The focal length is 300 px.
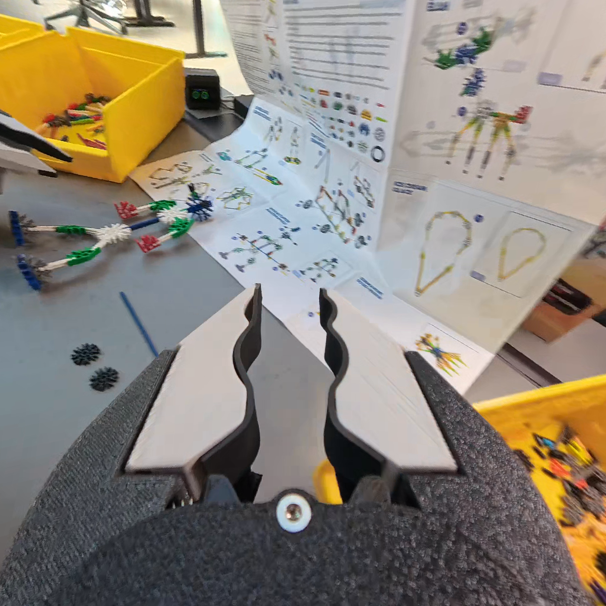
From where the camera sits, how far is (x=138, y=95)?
44.2cm

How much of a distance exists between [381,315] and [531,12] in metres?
0.261

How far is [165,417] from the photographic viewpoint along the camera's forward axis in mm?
70

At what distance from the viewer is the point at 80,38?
55.3 centimetres

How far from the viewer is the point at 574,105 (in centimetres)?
21.2

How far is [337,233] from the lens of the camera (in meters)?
0.449

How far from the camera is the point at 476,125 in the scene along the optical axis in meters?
0.262

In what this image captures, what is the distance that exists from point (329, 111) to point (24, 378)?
42.4cm

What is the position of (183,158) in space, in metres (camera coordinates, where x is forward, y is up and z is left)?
(0.521, 0.244, 0.204)

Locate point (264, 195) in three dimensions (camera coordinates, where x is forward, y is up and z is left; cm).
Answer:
(49.0, 17.0, 6.2)

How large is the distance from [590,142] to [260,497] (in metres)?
0.346

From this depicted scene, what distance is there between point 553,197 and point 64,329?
1.478 feet

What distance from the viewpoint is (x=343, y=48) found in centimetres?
31.6

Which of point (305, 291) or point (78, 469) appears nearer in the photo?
point (78, 469)

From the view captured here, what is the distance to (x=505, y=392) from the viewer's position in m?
0.327

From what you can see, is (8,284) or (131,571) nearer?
(131,571)

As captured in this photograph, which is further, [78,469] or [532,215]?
[532,215]

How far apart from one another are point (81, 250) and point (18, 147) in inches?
5.12

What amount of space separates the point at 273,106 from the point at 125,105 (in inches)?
8.83

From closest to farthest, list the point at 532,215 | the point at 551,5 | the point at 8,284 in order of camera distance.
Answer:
the point at 551,5 → the point at 532,215 → the point at 8,284

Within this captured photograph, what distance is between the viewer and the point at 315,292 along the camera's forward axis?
0.376m

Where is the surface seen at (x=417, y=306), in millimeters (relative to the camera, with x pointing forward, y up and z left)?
(374, -6, -140)

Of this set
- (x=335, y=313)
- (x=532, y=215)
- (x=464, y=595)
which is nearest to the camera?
(x=464, y=595)
